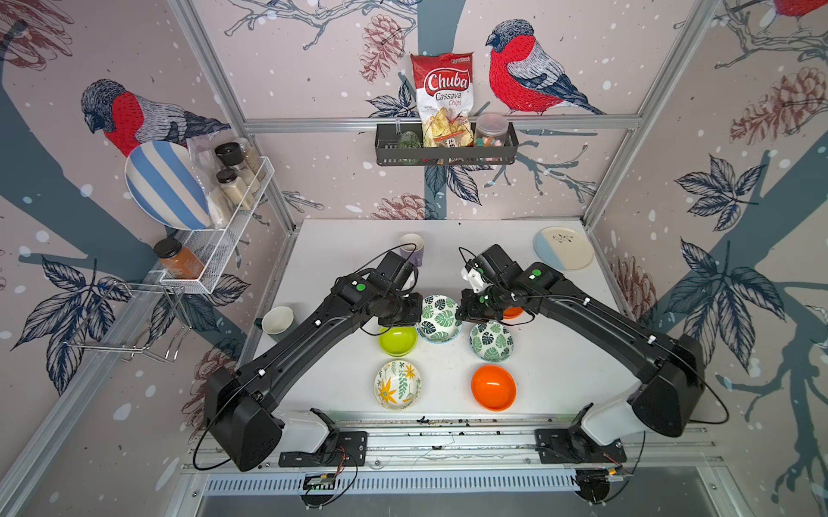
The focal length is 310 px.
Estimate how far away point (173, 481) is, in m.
0.712
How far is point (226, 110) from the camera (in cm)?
88.7
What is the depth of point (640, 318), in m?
0.991
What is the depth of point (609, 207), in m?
1.163
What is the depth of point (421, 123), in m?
0.866
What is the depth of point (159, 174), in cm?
67.2
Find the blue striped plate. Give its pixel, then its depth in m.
(164, 176), 0.680 m
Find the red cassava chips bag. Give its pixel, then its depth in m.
(444, 83), 0.804 m
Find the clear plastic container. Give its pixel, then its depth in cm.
(491, 128), 83.0 cm
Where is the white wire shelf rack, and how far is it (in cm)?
(209, 244), 75.7 cm
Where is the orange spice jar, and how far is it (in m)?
(176, 261), 0.619 m
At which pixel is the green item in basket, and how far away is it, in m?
(404, 142), 0.934 m
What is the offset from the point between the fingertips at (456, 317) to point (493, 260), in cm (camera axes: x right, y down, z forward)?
5.3, -14.6, -16.7
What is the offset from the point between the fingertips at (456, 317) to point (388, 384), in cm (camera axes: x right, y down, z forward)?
-17.6, 19.1, 6.3
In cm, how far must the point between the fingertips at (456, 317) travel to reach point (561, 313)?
29.9
